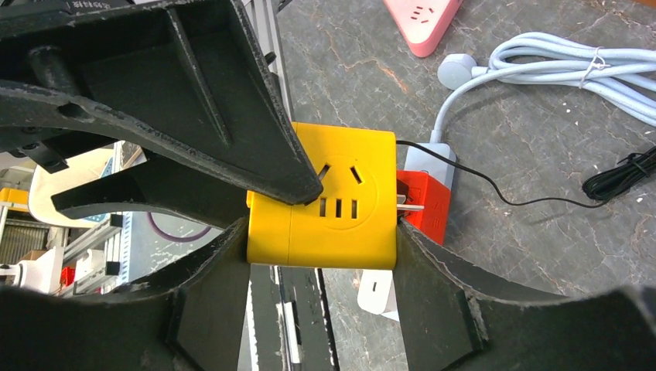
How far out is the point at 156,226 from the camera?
64.9 cm

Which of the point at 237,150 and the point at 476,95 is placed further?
the point at 476,95

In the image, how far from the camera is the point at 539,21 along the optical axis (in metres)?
0.32

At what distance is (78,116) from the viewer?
0.329 ft

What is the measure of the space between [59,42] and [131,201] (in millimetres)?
102

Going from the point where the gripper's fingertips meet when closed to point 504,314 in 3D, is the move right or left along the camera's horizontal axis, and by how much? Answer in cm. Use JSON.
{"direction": "right", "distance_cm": 3.1}

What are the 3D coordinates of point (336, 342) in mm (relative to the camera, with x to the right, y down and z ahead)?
(12, 172, 370)

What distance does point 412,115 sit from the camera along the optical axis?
38.2 cm

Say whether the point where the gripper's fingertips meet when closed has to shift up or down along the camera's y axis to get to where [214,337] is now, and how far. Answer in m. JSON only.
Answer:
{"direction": "down", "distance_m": 0.025}

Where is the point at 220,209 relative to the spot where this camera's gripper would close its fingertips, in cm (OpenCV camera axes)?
(-6.1, -0.3, 4.7)

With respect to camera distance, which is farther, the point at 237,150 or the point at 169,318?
the point at 237,150

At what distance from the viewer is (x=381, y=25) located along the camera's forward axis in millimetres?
440

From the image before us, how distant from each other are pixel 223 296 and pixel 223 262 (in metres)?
0.01

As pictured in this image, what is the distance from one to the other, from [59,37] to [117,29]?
0.61 inches

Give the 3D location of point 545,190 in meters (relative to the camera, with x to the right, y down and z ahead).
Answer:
(0.189, 0.003, 0.287)

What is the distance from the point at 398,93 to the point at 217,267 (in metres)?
0.35

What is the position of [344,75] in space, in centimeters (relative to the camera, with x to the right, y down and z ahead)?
(2.5, -15.3, 45.8)

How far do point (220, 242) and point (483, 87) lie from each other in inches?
12.79

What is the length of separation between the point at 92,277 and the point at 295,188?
80.8 cm

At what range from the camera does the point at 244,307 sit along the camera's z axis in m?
0.12

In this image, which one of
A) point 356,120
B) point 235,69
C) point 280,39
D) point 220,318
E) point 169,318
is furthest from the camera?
point 280,39

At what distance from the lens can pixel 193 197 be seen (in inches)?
7.64

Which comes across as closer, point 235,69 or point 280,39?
point 235,69

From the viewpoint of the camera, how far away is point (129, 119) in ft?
0.34

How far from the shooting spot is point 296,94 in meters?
0.51

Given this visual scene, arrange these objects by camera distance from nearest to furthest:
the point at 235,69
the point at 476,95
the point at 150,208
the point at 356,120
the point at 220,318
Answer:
the point at 220,318, the point at 235,69, the point at 150,208, the point at 476,95, the point at 356,120

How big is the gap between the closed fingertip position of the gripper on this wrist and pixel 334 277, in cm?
25.8
